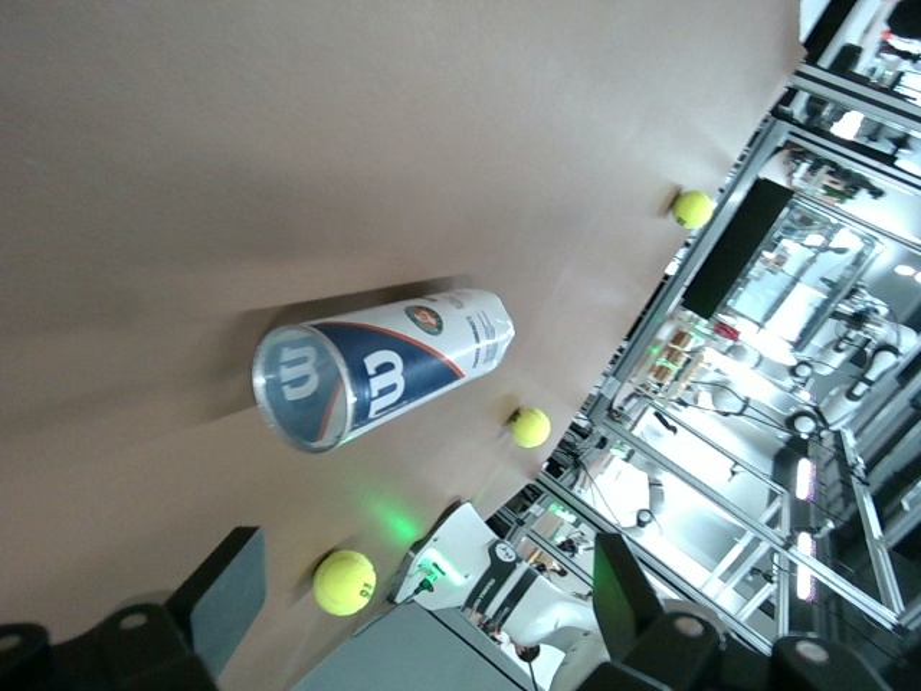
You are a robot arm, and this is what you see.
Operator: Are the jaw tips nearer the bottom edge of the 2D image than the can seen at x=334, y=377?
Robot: Yes.
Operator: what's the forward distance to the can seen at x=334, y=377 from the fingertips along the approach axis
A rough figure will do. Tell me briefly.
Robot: The can is 14 cm ahead.
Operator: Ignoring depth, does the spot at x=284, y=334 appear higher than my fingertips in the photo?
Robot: Yes.
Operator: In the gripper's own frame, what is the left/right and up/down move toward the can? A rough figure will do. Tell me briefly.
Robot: I'd say 6 cm to the left and 4 cm up.
